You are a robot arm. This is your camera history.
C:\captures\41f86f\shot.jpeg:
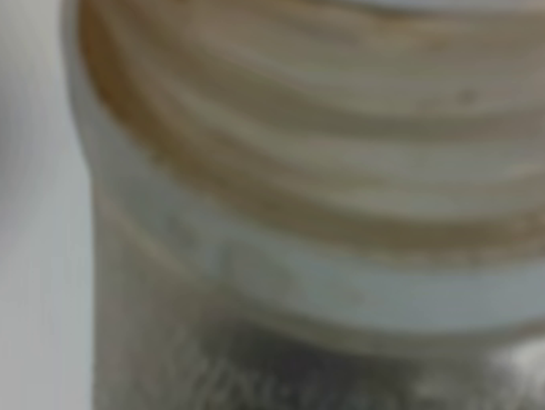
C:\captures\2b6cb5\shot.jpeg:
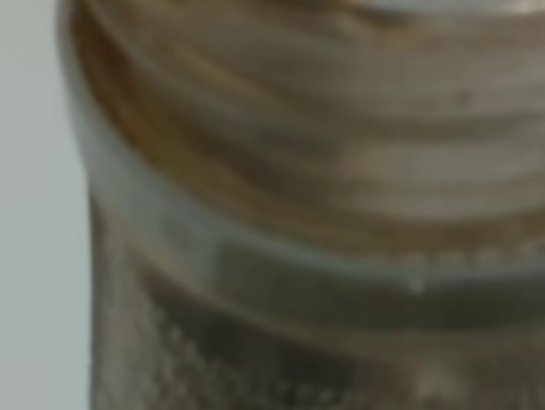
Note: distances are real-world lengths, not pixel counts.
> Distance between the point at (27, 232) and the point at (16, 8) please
roughly 65 mm
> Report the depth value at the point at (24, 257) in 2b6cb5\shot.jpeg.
The camera is 281 mm from the point at (24, 257) in 2b6cb5\shot.jpeg.
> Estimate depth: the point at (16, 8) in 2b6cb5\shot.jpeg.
Depth: 246 mm.
